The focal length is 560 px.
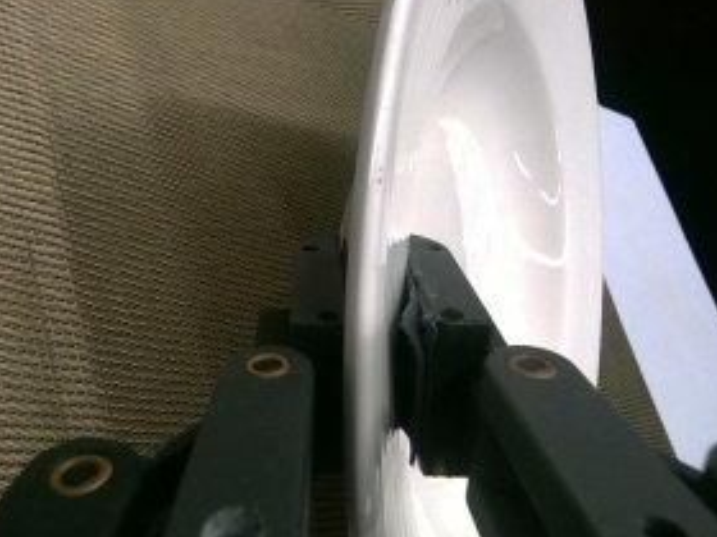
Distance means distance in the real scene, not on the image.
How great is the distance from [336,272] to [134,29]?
115 mm

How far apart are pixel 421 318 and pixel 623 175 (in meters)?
0.44

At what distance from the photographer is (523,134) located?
0.20 meters

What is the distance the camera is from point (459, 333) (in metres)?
0.08

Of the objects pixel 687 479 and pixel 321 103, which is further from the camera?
pixel 321 103

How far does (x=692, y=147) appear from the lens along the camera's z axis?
0.93 metres

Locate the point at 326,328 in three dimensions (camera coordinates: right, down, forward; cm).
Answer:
(-0.5, 0.9, 8.1)

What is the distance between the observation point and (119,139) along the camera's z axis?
0.473 ft

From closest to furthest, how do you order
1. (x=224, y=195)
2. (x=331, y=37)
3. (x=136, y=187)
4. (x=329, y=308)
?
(x=329, y=308)
(x=136, y=187)
(x=224, y=195)
(x=331, y=37)

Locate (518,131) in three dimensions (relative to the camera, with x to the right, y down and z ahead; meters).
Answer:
(0.056, -0.049, 0.204)

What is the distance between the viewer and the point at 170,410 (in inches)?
5.10

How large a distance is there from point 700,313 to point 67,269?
49.6 centimetres

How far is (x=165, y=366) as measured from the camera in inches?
5.21

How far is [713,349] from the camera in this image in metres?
0.47

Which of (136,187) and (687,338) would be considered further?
(687,338)

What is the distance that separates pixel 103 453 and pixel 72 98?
0.372 feet

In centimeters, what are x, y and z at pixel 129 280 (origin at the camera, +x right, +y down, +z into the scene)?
(-5.7, 0.3, 13.3)

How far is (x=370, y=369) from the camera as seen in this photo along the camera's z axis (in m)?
0.08

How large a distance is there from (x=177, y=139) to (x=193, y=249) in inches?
1.36

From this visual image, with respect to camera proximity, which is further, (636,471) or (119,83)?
(119,83)

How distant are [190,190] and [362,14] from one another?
5.98 inches

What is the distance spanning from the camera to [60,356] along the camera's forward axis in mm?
115

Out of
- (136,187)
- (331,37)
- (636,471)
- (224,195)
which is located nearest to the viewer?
(636,471)
